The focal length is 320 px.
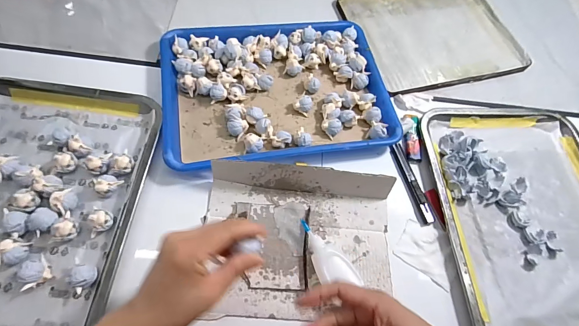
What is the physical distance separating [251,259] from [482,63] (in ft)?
1.68

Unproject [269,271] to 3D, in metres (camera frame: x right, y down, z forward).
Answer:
(-0.024, 0.129, 0.378)

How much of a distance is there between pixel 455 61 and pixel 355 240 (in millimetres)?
366

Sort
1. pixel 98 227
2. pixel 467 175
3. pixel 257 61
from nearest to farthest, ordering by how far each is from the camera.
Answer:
1. pixel 98 227
2. pixel 467 175
3. pixel 257 61

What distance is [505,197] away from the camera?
43.0cm

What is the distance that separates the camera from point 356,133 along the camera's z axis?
0.48m

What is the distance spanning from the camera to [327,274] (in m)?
0.36

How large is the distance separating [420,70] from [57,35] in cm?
58.9

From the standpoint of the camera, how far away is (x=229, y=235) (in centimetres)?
26.7

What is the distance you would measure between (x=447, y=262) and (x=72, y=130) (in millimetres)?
505

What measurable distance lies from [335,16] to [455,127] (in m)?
0.28

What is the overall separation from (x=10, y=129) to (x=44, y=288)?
218 mm

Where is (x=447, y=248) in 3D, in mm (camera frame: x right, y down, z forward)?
(201, 109, 407)

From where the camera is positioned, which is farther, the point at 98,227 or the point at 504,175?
the point at 504,175

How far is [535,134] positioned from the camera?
0.48 m

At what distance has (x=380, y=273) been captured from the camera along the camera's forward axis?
0.39 meters

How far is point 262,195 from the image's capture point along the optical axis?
418mm

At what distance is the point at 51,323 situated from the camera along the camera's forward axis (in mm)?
333

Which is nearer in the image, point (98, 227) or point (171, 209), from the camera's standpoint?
point (98, 227)

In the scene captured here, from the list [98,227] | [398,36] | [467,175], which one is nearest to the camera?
[98,227]

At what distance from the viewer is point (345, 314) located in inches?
11.68

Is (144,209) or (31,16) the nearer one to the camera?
(144,209)

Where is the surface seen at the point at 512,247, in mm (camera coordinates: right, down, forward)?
(286, 109, 411)
